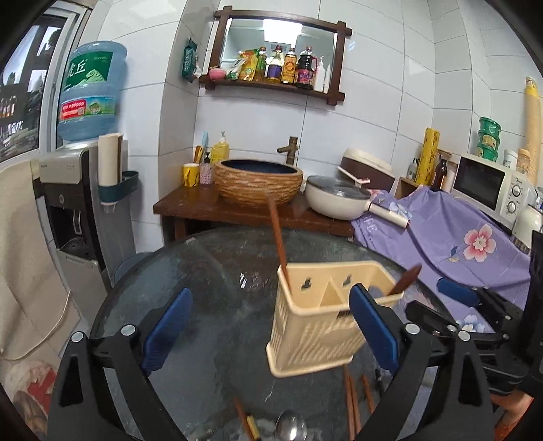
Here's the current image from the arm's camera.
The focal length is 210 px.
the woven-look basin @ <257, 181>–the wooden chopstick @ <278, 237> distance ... 21.2 inches
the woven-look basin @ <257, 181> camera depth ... 28.3 inches
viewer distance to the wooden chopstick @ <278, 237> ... 8.3 inches
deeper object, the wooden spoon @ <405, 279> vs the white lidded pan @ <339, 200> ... The white lidded pan
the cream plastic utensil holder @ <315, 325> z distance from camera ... 7.3 inches
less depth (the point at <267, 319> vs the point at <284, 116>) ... The point at <267, 319>
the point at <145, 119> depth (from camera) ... 24.5 inches
